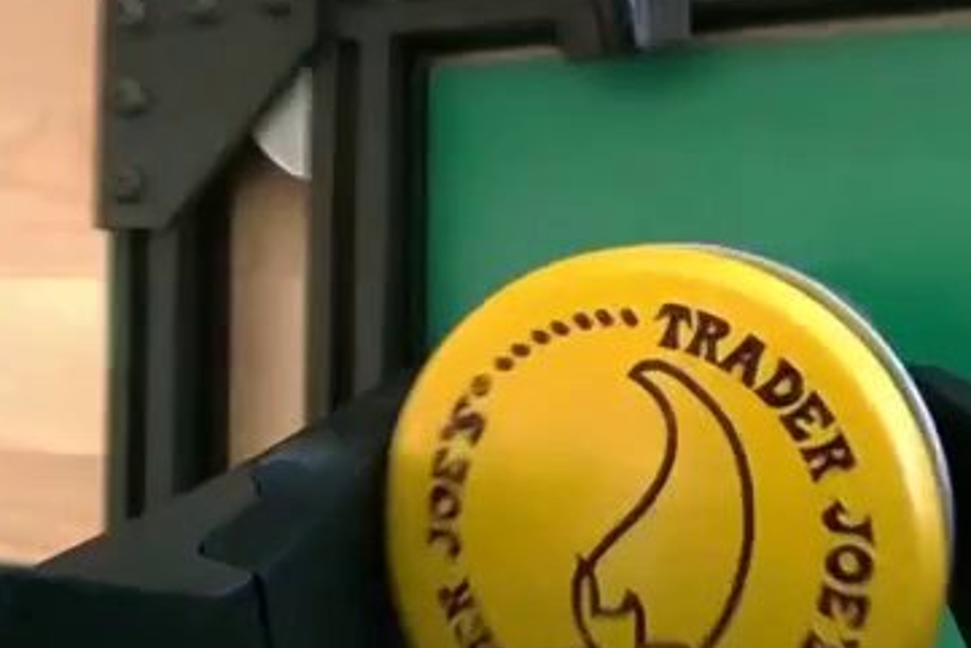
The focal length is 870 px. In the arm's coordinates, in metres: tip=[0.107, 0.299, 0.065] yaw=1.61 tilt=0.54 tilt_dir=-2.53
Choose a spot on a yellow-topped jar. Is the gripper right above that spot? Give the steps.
Yellow-topped jar: pixel (668, 479)
Where the gripper would land: (658, 410)
Gap right in the image ≈ 0.009 m
Gap up in the image ≈ -0.002 m
Image right, in the arm's axes = (cos(yaw), sin(yaw)) = (cos(1.61), sin(1.61)) = (-0.039, 0.999)
Image up, in the arm's axes = (-sin(yaw), cos(yaw)) = (-0.999, -0.039)
Move = gap right * image right + gap up * image up = 0.009 * (-0.039, 0.999) + (-0.002) * (-0.999, -0.039) = (0.002, 0.009) m
New position = tip + move = (0.107, 0.299) + (0.002, 0.009) = (0.109, 0.308) m
Distance to move = sqrt(0.002^2 + 0.009^2) = 0.009 m
Lined up (within 0.02 m)? 0.009 < 0.02, so yes
